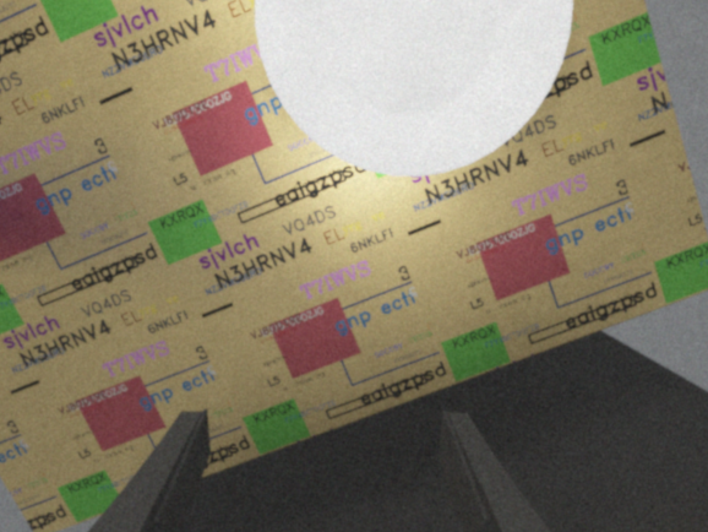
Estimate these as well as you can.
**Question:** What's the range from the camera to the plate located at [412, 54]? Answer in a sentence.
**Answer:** In camera coordinates, the plate located at [412, 54] has a depth of 37 cm.

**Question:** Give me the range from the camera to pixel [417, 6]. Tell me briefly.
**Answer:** The scene depth at pixel [417, 6] is 36 cm.

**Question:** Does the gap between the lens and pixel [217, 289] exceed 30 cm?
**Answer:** yes

